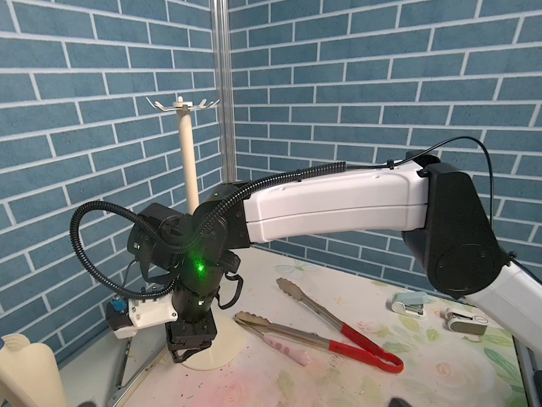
Give me the depth of the spot at (267, 101).
a: 81 cm b: 153 cm c: 23 cm d: 43 cm
a
Give me the depth of the spot at (488, 335).
a: 95 cm b: 59 cm
b
Give me the depth of the spot at (127, 150).
a: 29 cm b: 41 cm c: 59 cm
c
Give me the depth of the spot at (434, 224).
a: 7 cm b: 14 cm c: 28 cm d: 56 cm
c
Give me the depth of the spot at (147, 15).
a: 27 cm b: 60 cm c: 12 cm d: 6 cm
b
Give me the depth of the spot at (72, 54).
a: 47 cm b: 6 cm c: 24 cm d: 12 cm
a
The spot at (106, 365) is how far from the camera?
a: 48 cm b: 77 cm
a
Work out how far the spot at (106, 365) is from the spot at (72, 54).
a: 200 cm b: 80 cm c: 51 cm d: 127 cm
c
